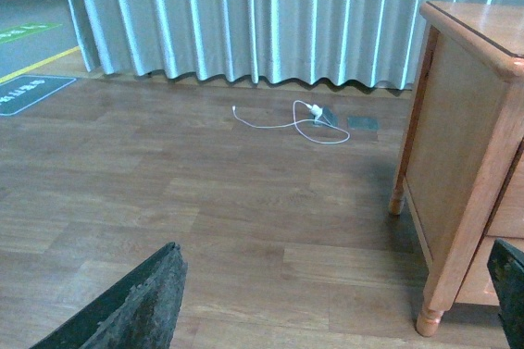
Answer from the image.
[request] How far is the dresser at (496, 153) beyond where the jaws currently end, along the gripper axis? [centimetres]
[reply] 32.6 cm
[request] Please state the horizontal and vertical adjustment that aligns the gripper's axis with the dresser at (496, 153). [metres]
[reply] Right: 0.234 m / down: 0.120 m
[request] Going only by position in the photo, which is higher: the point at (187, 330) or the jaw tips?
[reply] The jaw tips
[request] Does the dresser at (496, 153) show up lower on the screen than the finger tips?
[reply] No
